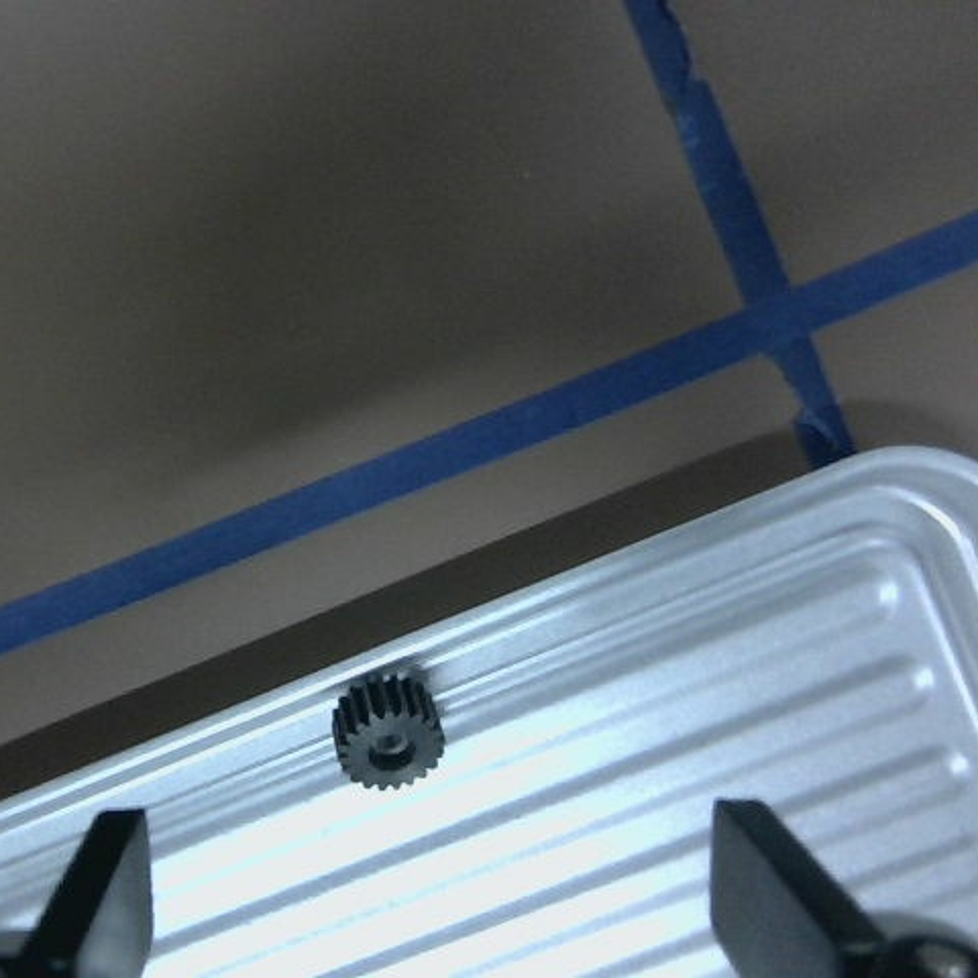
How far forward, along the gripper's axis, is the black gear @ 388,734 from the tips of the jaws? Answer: 2.8 centimeters
